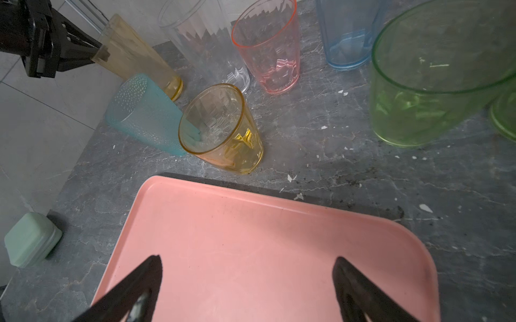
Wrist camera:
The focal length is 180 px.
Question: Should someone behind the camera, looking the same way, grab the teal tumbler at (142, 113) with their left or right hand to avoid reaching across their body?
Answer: Left

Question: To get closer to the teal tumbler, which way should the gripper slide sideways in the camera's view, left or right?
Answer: Left

